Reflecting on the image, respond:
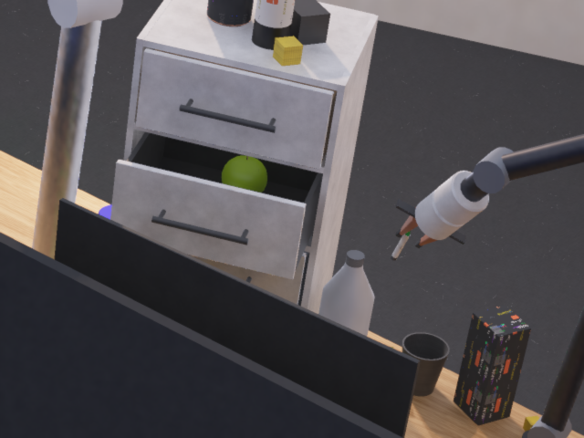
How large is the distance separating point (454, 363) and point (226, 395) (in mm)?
2084

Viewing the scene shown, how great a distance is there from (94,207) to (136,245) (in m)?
1.012

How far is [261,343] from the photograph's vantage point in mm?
2830

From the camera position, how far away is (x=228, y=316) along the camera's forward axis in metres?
2.842

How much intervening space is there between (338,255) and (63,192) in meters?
1.837

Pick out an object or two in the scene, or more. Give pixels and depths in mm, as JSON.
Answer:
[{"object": "cup", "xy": [429, 357], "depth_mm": 3516}]

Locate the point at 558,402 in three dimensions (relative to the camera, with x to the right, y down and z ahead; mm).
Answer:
(430, 296, 3188)

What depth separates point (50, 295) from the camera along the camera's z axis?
283.2cm

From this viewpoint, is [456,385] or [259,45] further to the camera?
[456,385]

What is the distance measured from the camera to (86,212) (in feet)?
9.546

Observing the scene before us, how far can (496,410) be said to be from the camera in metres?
3.442

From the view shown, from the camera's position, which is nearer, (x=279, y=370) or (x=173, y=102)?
(x=279, y=370)

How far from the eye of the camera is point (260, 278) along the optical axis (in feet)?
10.835

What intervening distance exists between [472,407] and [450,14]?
298.9 centimetres

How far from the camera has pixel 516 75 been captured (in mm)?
6120

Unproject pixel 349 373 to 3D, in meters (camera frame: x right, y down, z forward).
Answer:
(0.080, 0.216, 2.766)

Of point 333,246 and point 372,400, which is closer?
point 372,400

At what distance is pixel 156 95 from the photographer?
3178 mm
